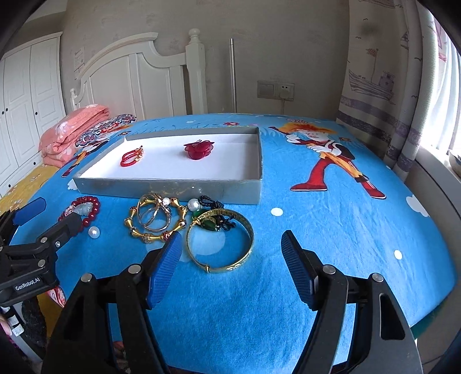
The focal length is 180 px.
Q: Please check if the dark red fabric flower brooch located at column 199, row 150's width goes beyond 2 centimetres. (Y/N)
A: Y
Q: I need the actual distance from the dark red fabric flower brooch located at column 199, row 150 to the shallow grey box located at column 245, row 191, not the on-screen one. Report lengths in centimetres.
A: approximately 12.2 centimetres
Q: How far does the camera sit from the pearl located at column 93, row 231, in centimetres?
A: approximately 14.6 centimetres
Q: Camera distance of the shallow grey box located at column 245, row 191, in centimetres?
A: approximately 17.8 centimetres
